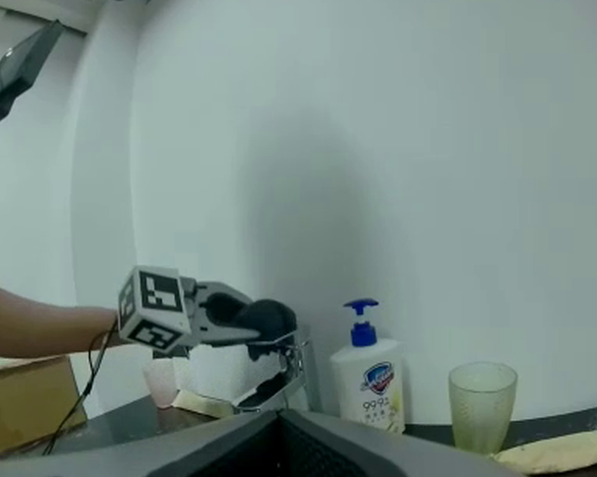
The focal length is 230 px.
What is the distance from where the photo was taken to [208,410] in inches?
14.95

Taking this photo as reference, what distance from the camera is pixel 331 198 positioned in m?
0.40

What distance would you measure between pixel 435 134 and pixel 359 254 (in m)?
0.22

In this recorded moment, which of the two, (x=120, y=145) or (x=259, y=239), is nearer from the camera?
(x=259, y=239)

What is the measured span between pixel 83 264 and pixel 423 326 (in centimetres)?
81.6

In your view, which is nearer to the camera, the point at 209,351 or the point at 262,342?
the point at 262,342

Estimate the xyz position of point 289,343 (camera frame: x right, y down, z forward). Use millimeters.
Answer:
(-12, 144, 301)

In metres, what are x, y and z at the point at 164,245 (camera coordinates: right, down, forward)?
(-0.361, 0.006, 0.585)

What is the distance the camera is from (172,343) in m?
0.24

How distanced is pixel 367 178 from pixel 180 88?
2.127ft

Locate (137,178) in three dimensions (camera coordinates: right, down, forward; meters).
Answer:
(-0.517, -0.222, 0.691)

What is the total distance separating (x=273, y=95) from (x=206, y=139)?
0.633 feet

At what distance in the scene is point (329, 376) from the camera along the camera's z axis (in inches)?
14.00

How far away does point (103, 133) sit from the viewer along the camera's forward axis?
672 mm

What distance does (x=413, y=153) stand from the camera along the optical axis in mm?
346

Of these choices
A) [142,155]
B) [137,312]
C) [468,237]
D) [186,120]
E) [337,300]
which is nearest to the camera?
[137,312]

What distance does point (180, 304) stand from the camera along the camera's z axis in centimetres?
24.7

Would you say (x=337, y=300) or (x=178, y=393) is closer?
(x=337, y=300)

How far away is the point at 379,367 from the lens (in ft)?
0.81

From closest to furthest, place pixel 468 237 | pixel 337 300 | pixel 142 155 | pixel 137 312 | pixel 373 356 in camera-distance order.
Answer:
pixel 137 312, pixel 373 356, pixel 468 237, pixel 337 300, pixel 142 155

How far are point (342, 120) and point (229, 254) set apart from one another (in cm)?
32.8

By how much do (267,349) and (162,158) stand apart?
2.031 feet

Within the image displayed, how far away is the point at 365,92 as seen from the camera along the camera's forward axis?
0.39 meters
